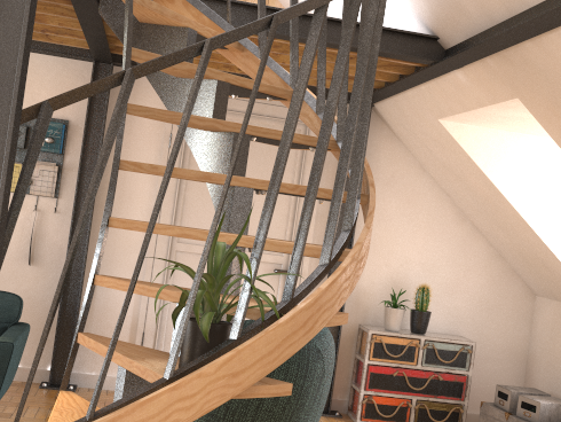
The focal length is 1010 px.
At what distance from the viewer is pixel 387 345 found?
24.3 ft

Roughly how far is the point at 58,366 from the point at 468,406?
314 cm

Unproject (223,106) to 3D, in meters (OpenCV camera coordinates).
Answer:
(-0.25, -0.46, 4.49)

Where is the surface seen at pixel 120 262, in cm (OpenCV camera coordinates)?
(-117, 37, 754)

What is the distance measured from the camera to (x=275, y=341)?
3.26 meters

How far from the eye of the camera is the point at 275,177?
3.32 m

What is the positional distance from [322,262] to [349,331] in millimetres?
4260

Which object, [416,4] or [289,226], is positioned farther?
[289,226]

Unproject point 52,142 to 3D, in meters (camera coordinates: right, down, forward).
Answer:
(-1.63, -0.49, 7.42)

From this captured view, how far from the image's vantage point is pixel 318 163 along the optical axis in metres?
3.48

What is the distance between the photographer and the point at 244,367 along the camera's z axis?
319 cm

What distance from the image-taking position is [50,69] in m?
7.46

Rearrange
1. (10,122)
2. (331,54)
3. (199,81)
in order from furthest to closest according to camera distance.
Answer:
(331,54)
(199,81)
(10,122)

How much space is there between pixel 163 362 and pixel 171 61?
3.44 ft

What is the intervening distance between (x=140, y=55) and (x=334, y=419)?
4.08 metres

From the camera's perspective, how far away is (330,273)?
25.1 ft

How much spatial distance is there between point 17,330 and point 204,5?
2.17 metres

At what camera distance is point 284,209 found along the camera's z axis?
7684 millimetres

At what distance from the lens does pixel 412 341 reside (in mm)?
7434

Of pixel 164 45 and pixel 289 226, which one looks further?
pixel 289 226

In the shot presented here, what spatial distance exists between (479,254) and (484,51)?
3320 mm

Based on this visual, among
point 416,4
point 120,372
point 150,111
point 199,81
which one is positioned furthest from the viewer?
point 416,4

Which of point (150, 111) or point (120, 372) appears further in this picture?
point (150, 111)
